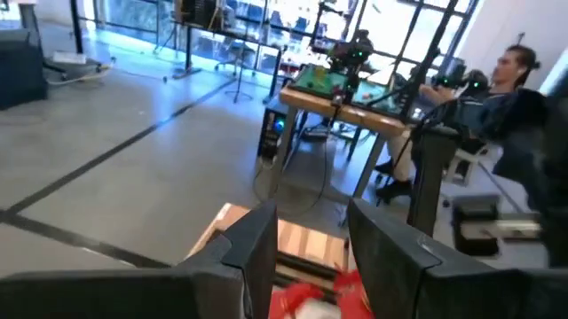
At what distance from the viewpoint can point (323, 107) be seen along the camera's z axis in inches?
66.34

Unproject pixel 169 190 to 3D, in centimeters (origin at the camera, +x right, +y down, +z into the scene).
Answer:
(-81.0, 19.1, 197.5)

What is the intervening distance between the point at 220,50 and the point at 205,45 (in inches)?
9.57

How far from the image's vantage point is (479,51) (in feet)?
12.166

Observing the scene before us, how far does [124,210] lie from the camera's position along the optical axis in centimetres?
172.0

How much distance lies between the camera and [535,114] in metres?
0.286

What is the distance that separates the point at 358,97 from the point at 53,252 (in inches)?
72.59

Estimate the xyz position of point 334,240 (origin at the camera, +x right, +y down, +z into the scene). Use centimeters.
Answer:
(11.6, 19.0, 69.7)

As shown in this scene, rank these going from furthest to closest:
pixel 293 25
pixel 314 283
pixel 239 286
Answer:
pixel 293 25, pixel 314 283, pixel 239 286

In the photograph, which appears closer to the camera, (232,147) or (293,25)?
(232,147)

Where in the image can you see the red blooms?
(288,299)

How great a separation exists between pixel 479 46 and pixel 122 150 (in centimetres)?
430.6

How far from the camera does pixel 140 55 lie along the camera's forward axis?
4.456m

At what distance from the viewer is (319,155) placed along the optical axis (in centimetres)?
290.3

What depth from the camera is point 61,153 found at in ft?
6.643

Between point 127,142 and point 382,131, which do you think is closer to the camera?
point 382,131

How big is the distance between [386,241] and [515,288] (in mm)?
36

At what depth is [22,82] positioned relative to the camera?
2429 mm
